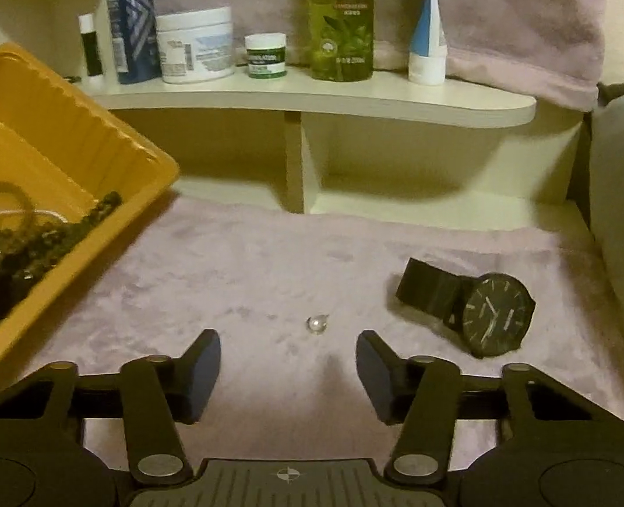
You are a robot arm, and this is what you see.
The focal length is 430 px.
- camera-to-surface at column 217, row 102 distance: 11.6 inches
- line length the surface at column 404, row 36 to the surface at column 432, row 10: 1.9 inches
- the surface at column 404, row 36 compared to the surface at column 339, row 437, nearer: the surface at column 339, row 437
- the surface at column 432, row 10 depth (from camera): 10.1 inches
- closest to lens, the surface at column 156, row 375 or the surface at column 10, row 107: the surface at column 156, row 375
